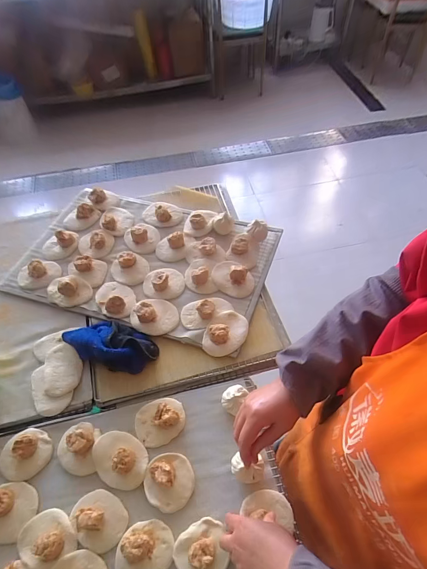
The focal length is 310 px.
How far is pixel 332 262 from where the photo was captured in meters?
2.005

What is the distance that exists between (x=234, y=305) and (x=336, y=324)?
0.305 metres

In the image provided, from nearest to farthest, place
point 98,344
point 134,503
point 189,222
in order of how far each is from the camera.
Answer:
point 134,503, point 98,344, point 189,222

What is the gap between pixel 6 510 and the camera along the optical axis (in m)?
0.472

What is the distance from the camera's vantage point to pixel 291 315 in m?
2.028

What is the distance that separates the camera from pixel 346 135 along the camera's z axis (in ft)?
8.442

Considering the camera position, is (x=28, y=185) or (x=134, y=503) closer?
(x=134, y=503)

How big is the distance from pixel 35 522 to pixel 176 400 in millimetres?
298

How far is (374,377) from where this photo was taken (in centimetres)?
31.2

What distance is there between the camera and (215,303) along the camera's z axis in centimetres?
70.4

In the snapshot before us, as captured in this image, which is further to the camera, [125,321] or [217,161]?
[217,161]

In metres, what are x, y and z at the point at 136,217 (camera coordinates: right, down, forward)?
(-0.216, -0.178, 0.931)

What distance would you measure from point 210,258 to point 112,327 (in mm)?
288

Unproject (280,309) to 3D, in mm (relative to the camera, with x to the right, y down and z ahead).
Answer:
(440, 173, 2027)

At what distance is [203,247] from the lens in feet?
2.601

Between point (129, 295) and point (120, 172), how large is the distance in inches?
81.18

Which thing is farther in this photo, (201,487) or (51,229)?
(51,229)

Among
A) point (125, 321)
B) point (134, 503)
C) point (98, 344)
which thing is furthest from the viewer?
point (125, 321)

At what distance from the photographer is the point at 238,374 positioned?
628mm

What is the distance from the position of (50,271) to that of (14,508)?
1.678 feet

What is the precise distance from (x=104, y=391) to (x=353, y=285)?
6.037 feet

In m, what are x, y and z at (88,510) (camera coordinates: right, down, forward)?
(-0.200, 0.359, 0.454)

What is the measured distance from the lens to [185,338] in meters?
0.652
